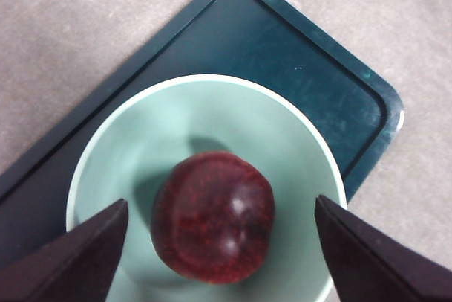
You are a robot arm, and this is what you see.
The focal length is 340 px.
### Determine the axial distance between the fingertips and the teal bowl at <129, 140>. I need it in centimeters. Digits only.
6

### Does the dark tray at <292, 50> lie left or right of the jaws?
right

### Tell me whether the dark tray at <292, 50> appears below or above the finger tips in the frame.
Above.

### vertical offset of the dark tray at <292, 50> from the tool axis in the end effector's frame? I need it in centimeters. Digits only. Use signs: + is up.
4

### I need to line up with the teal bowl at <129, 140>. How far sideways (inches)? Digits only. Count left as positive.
2

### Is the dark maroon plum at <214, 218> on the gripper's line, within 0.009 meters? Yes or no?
No.

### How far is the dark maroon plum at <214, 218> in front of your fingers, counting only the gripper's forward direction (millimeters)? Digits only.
22

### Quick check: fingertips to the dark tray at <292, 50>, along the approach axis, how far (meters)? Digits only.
0.14

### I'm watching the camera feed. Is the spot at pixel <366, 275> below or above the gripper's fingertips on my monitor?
Below.

